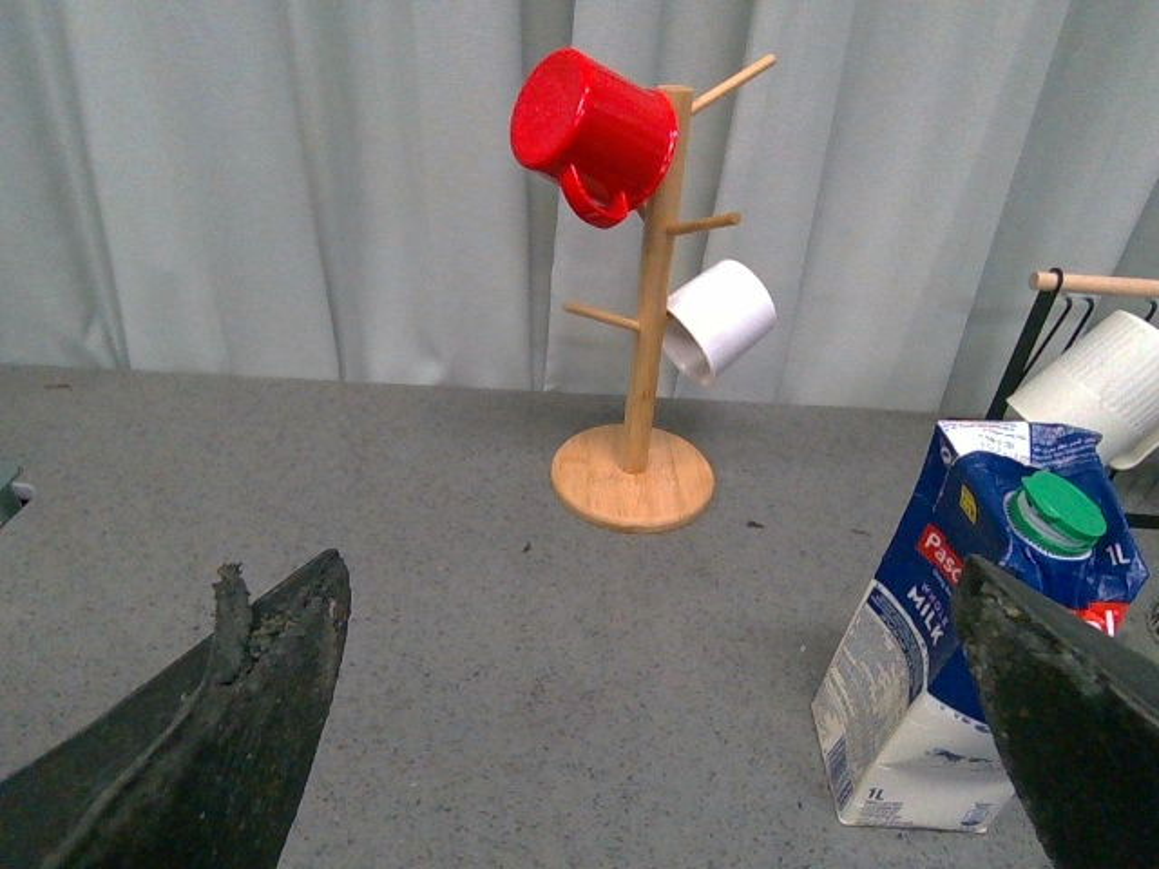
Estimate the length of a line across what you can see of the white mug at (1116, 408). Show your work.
Real size ≈ 9.7 cm
Edges: (1069, 349), (1150, 451)
Apparent size = √((1150 - 1069)² + (451 - 349)²) = 130 px
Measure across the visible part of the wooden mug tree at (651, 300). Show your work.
Real size ≈ 29.0 cm
Edges: (619, 529), (682, 88)
Apparent size = √((682 - 619)² + (529 - 88)²) = 445 px
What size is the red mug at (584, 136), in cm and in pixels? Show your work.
Real size ≈ 9.2 cm
Edges: (516, 103), (664, 176)
Apparent size = √((664 - 516)² + (176 - 103)²) = 165 px
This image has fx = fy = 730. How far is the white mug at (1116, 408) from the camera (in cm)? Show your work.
Distance from the camera = focal length × real size / apparent size = 730 × 9.7 / 130 = 54.5 cm
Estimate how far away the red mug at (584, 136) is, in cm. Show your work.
Distance from the camera = focal length × real size / apparent size = 730 × 9.2 / 165 = 40.7 cm
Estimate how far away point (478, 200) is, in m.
0.59
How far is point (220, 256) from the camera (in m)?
0.62
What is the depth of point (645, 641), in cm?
44.6
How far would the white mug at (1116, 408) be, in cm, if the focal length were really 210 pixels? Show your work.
Distance from the camera = focal length × real size / apparent size = 210 × 9.7 / 130 = 15.7 cm
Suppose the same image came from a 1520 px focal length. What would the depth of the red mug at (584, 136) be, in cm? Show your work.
Distance from the camera = focal length × real size / apparent size = 1520 × 9.2 / 165 = 84.8 cm
